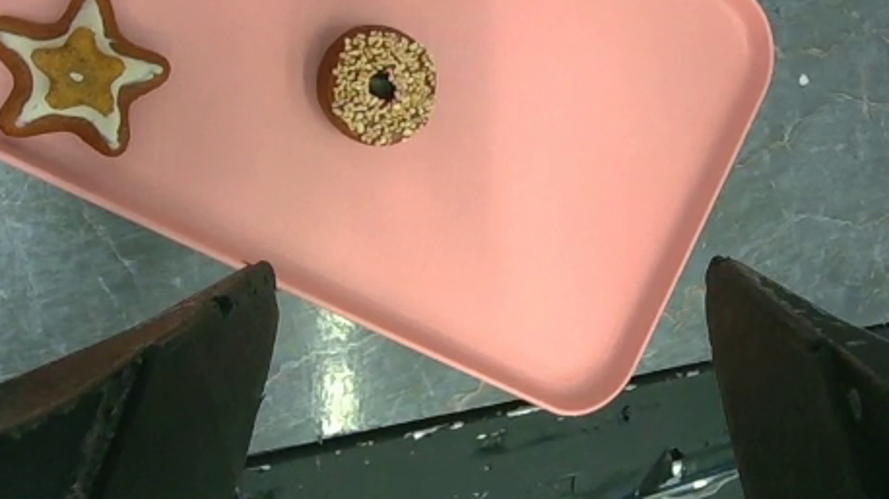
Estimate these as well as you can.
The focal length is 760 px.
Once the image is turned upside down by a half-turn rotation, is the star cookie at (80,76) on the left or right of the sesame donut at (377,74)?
right
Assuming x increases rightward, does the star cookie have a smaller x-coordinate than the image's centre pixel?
yes
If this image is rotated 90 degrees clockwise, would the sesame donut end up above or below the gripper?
above
